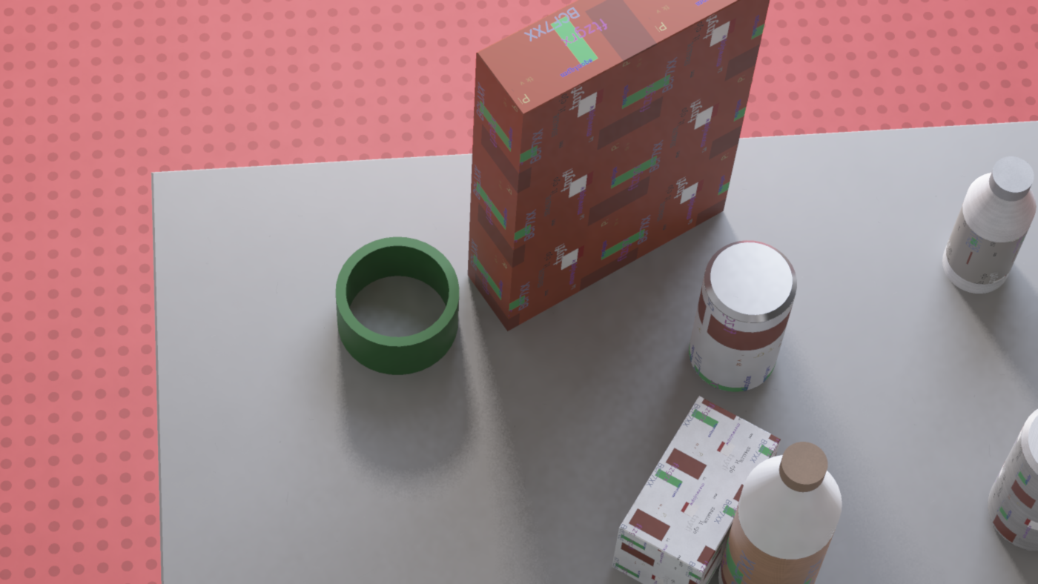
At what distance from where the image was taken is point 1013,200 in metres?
1.80

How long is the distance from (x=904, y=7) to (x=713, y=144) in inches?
41.17

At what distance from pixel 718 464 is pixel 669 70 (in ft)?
0.93

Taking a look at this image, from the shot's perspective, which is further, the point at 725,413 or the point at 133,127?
the point at 133,127

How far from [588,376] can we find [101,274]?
89.3 cm

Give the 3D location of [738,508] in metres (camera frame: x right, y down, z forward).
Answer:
(0.148, 0.146, 1.686)

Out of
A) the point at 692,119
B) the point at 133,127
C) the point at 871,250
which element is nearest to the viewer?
the point at 692,119

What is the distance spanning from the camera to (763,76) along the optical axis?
2.75 meters

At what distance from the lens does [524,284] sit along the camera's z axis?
182.7 cm

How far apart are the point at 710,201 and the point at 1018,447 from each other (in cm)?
31.7

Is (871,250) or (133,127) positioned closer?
(871,250)

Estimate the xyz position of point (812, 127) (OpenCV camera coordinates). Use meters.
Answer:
(0.320, -0.180, 2.725)

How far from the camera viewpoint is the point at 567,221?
5.843ft

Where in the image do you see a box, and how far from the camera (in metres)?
[602,141], 1.706 metres

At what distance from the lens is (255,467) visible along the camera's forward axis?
1.82m

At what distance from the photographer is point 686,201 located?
1.88 meters

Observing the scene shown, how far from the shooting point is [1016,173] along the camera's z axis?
180.2 centimetres

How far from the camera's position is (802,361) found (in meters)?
1.88
